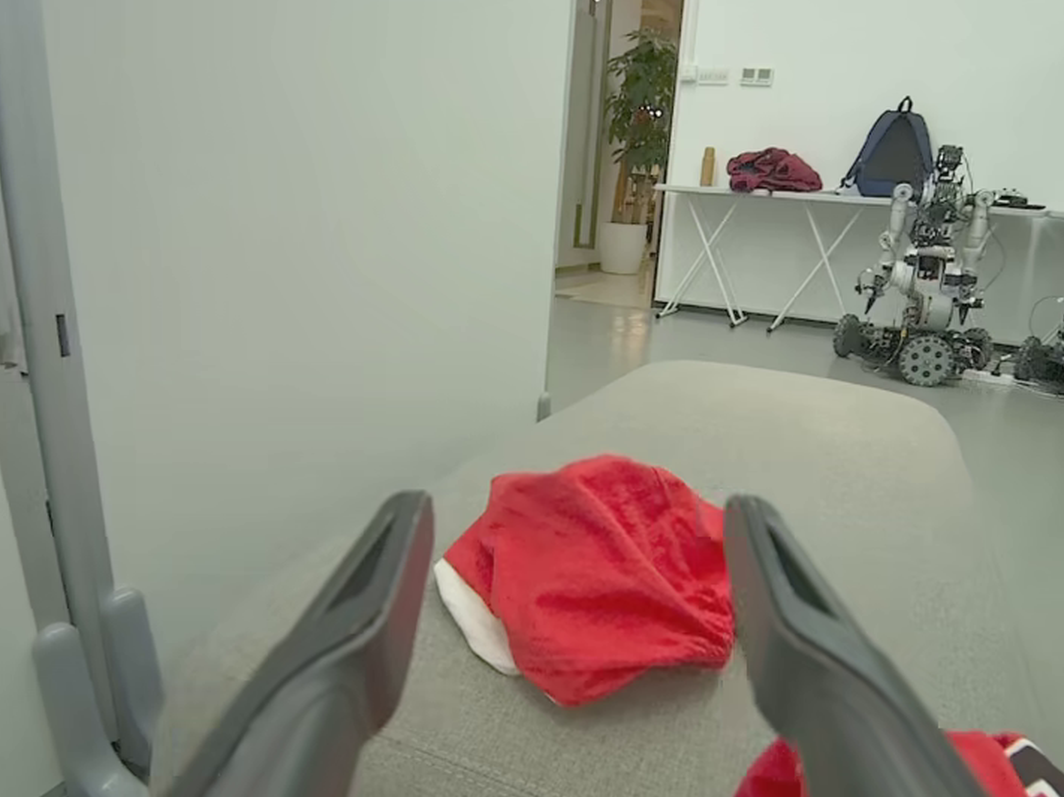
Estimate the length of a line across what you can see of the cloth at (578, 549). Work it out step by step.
Actual span: about 13.2 cm
Edges: (562, 467), (607, 693)
Span in the image = sqrt((607 - 562)^2 + (693 - 467)^2) = 230 px
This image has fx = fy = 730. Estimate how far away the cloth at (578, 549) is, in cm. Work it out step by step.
Depth = focal length * actual span / span in the image = 730 * 13.2 / 230 = 41.9 cm
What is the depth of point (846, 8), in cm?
351.1
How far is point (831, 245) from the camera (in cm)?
389.3
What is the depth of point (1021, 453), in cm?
220.8
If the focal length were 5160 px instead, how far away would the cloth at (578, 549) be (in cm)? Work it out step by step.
Depth = focal length * actual span / span in the image = 5160 * 13.2 / 230 = 296.1 cm
